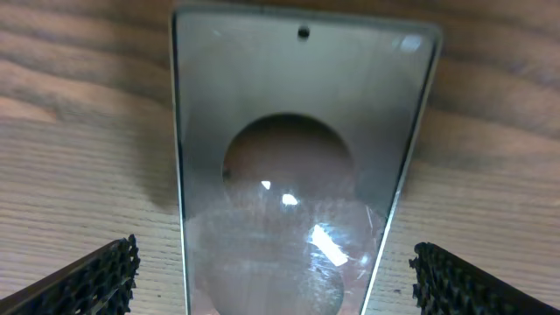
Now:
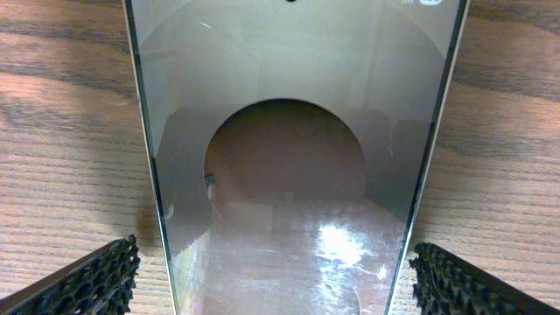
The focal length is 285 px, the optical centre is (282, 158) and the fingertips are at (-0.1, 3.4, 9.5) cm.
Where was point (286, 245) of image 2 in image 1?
[285, 233]
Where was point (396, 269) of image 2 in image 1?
[376, 257]
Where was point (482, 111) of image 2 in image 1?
[450, 132]
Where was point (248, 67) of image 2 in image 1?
[265, 87]
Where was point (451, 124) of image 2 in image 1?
[424, 141]
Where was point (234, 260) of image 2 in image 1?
[240, 244]
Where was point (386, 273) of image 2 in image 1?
[367, 260]
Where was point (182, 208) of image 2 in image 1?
[201, 198]
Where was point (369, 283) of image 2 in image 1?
[353, 268]
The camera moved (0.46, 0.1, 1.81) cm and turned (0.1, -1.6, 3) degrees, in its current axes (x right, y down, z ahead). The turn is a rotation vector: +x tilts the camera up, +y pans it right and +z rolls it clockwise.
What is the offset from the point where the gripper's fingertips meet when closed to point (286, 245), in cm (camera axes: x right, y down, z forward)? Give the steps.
Match in image 1: (285, 233)
Lens distortion: small
Without the rotation = (285, 233) rotated by (-0.1, 1.6, -3) degrees = (297, 233)
Parallax in y = 233 - 245 = -12 px
Pixels from centre = 233 - 158 = 75 px
Depth = (focal length * move down - pixels from centre * move ahead) / parallax = (285 * 0.1 - 75 * 1.81) / (-12) = (28.5 - 135.75) / (-12) = -107.25 / (-12) = 8.9 cm
Right of the camera = (x - centre x) * depth / focal length = (286 - 282) * 8.9 / 285 = 0.1 cm
Down from the camera = (y - centre y) * depth / focal length = (245 - 158) * 8.9 / 285 = 2.7 cm
From the fingertips = (right, down, depth) - fingertips = (0.1, 2.7, 8.9) - (-0.1, 3.4, 9.5) = (0.2, -0.7, -0.6) cm
If I closed now, would that point be between the fingertips? yes
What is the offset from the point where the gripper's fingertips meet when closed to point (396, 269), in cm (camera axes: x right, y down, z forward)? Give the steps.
Match in image 1: (376, 257)
Lens distortion: small
Without the rotation = (376, 257) rotated by (-0.1, 1.6, -3) degrees = (390, 253)
Parallax in y = 253 - 269 = -16 px
Pixels from centre = 253 - 158 = 95 px
Depth = (focal length * move down - pixels from centre * move ahead) / parallax = (285 * 0.1 - 95 * 1.81) / (-16) = (28.5 - 171.95) / (-16) = -143.45 / (-16) = 9.0 cm
Right of the camera = (x - centre x) * depth / focal length = (396 - 282) * 9.0 / 285 = 3.6 cm
Down from the camera = (y - centre y) * depth / focal length = (269 - 158) * 9.0 / 285 = 3.5 cm
From the fingertips = (right, down, depth) - fingertips = (3.6, 3.5, 9.0) - (-0.1, 3.4, 9.5) = (3.7, 0.1, -0.5) cm
If I closed now, would that point be between the fingertips? maybe
